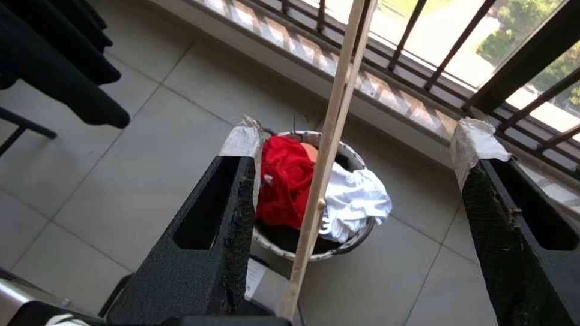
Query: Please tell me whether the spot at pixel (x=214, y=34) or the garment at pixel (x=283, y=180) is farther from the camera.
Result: spot at pixel (x=214, y=34)
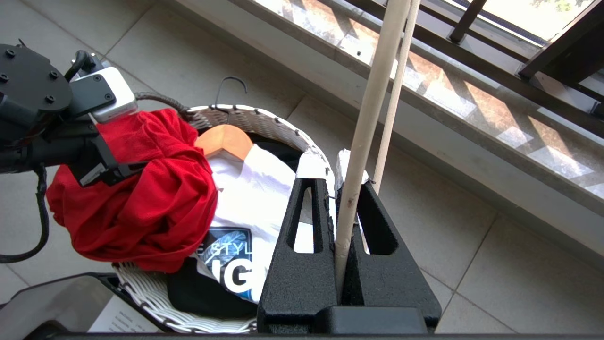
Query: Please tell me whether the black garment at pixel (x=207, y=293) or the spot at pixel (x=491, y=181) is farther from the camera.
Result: spot at pixel (x=491, y=181)
